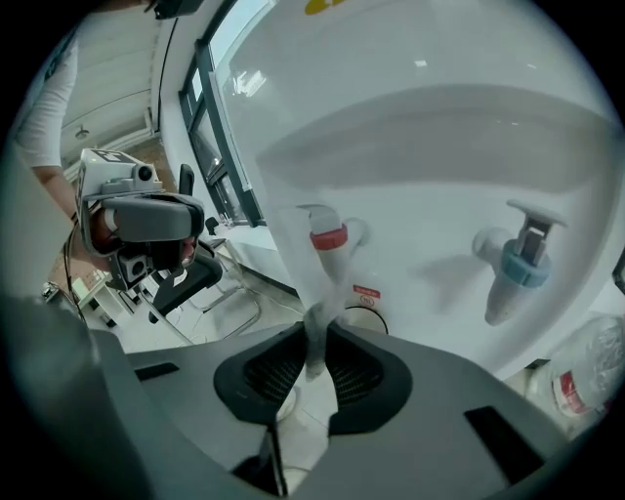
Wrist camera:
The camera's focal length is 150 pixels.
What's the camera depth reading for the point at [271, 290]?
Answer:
1.12 m
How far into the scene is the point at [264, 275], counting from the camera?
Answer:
1.25 m
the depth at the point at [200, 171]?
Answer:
1.58 m
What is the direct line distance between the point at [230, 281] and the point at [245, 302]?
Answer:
0.42 m
